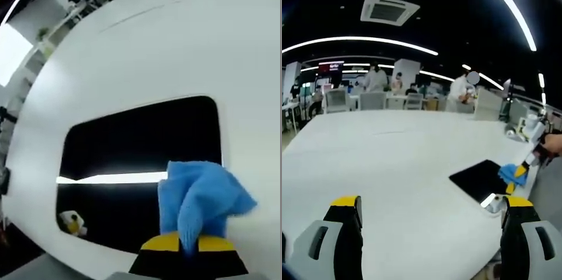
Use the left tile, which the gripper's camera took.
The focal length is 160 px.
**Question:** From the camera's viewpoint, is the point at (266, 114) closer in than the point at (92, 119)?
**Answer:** Yes

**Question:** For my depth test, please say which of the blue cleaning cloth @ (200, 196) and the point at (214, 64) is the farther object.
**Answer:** point at (214, 64)

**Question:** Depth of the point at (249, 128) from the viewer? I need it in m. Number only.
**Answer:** 0.124

